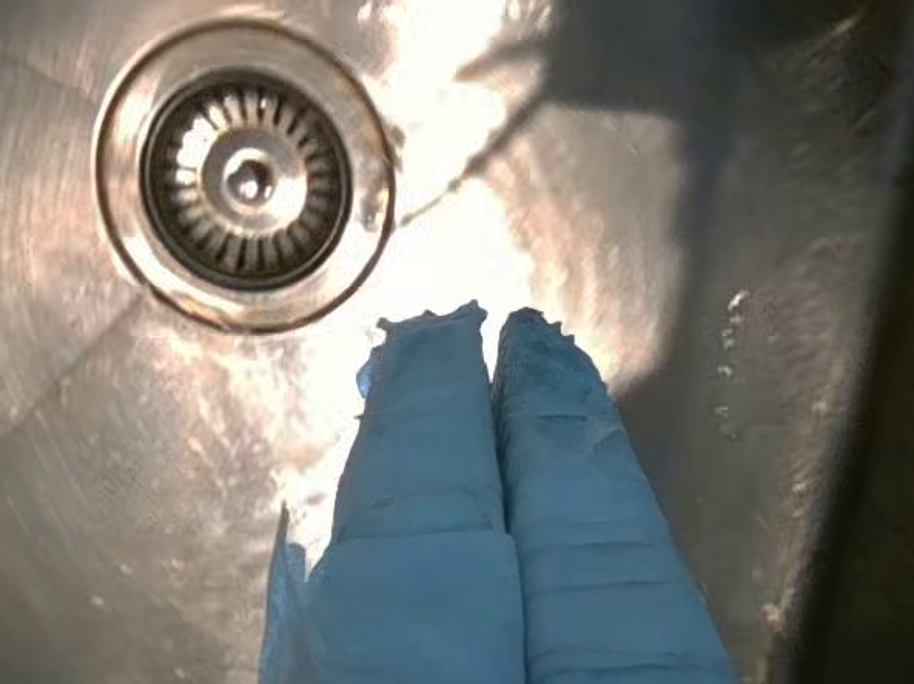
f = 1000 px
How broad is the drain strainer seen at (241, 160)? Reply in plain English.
I'd say 117mm.
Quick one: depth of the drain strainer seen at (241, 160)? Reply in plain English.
I'd say 394mm.
